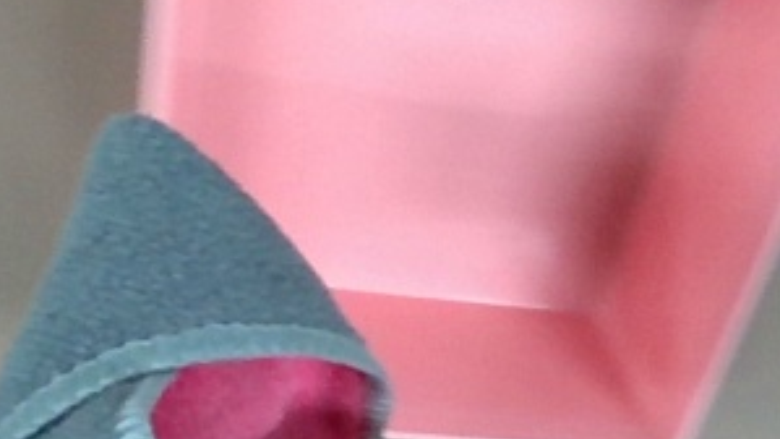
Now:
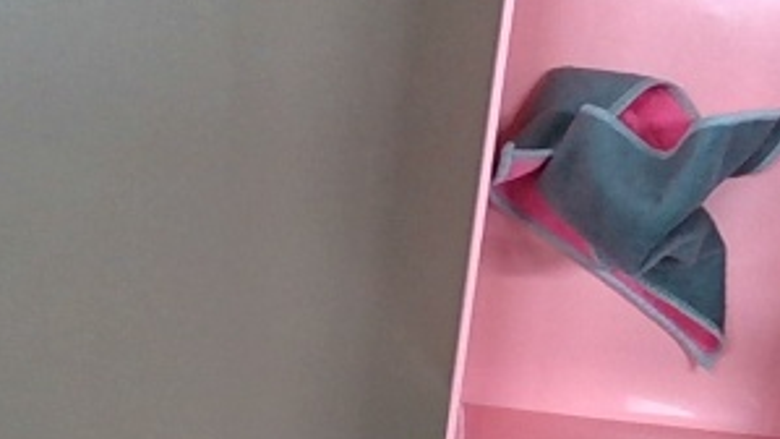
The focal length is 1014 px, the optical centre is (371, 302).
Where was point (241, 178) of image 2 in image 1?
out of view
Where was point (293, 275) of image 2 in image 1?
out of view
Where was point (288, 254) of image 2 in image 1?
out of view
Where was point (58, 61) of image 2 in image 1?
out of view
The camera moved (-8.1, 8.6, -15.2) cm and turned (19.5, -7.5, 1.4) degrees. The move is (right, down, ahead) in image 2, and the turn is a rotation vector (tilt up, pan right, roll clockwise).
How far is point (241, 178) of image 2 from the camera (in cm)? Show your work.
Same point in image 1: out of view, so can't triangulate
Estimated depth ≈ 58.7 cm
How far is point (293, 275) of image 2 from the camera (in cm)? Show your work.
Same point in image 1: out of view, so can't triangulate
Estimated depth ≈ 60.0 cm
